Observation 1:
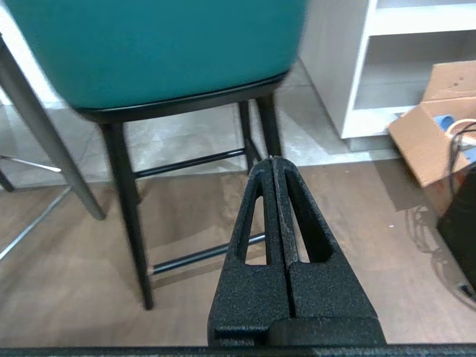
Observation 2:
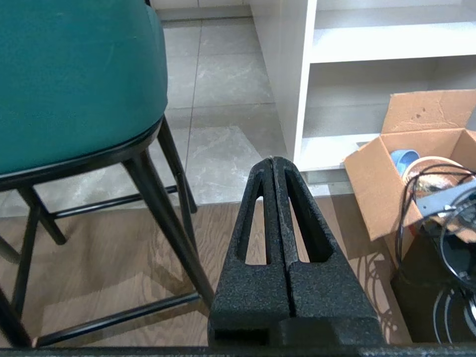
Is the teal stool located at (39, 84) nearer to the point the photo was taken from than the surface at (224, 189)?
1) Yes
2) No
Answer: 1
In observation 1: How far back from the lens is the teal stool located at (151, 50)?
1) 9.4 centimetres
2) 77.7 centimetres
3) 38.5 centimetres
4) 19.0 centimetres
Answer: 3
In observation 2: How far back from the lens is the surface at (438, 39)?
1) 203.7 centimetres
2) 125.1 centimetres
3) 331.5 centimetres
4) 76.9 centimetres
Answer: 4
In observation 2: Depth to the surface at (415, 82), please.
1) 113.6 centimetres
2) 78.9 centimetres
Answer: 1
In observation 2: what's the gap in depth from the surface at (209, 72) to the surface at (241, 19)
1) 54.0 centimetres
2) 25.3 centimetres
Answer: 1
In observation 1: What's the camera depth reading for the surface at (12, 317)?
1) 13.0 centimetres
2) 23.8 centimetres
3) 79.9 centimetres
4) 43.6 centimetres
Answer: 3
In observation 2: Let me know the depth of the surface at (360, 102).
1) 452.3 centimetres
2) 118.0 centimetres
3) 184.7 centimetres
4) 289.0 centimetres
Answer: 2
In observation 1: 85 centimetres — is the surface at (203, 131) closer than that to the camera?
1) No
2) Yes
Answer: 1
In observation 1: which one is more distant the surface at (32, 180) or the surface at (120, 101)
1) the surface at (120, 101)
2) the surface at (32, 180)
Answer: 2
